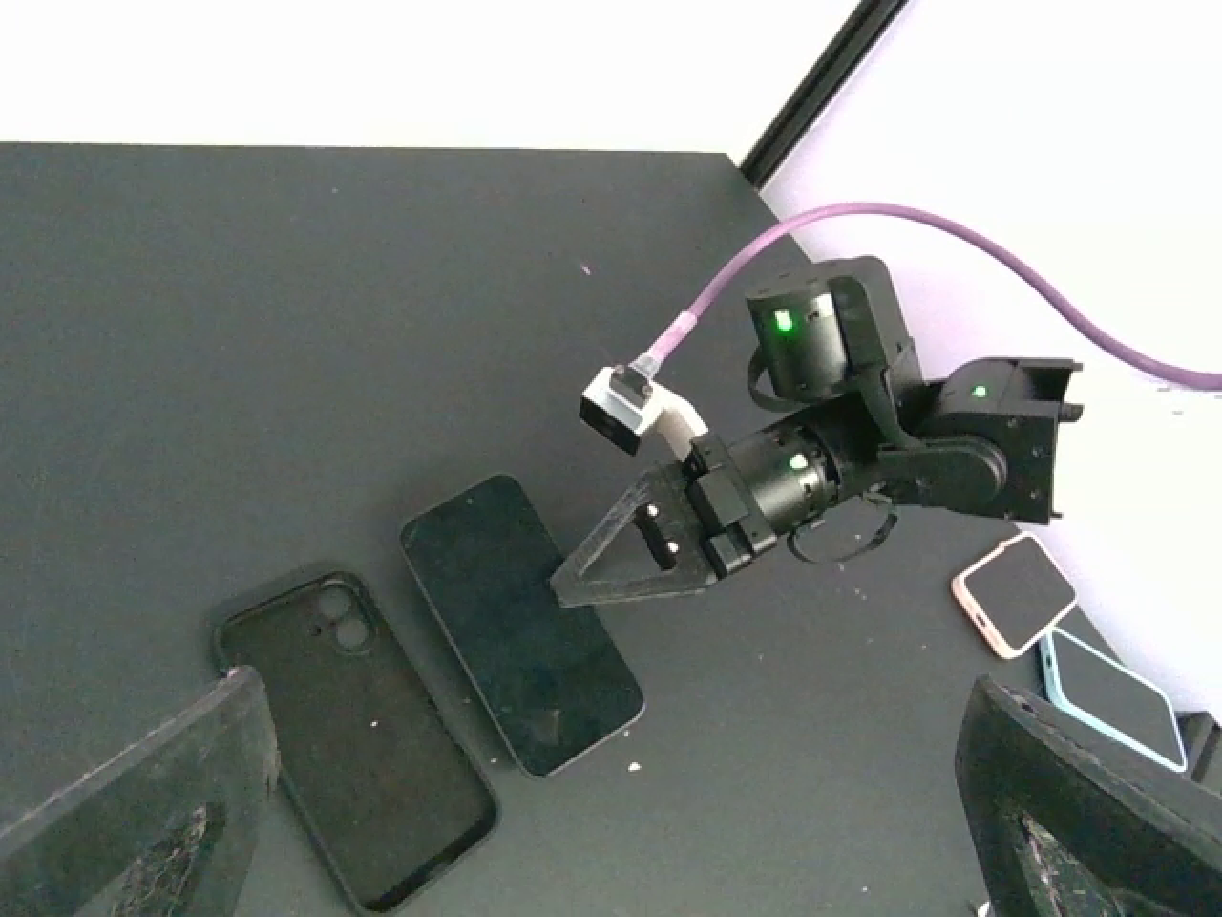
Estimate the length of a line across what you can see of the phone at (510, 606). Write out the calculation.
Physical size ≈ 14.8 cm
Endpoints: (449, 500), (591, 747)
Size in the image = √((591 - 449)² + (747 - 500)²) = 285 px
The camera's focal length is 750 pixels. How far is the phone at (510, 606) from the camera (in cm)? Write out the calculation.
Depth = focal length · physical size / size in the image = 750 · 14.8 / 285 = 38.9 cm
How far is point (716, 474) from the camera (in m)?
0.364
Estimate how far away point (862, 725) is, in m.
0.497
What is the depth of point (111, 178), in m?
0.444
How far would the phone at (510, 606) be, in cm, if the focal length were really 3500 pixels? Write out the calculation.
Depth = focal length · physical size / size in the image = 3500 · 14.8 / 285 = 181.8 cm
